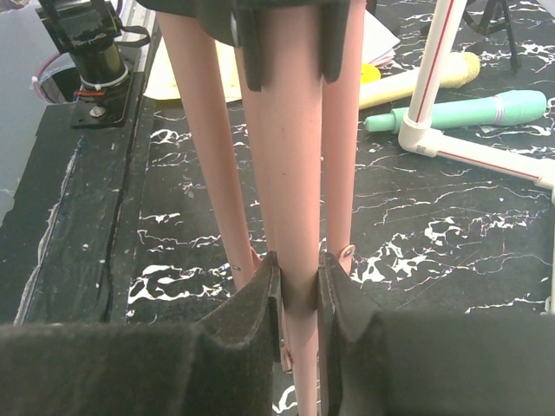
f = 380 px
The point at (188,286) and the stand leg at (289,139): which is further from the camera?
point at (188,286)
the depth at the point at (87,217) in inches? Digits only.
17.2
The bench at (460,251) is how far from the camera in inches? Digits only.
14.9
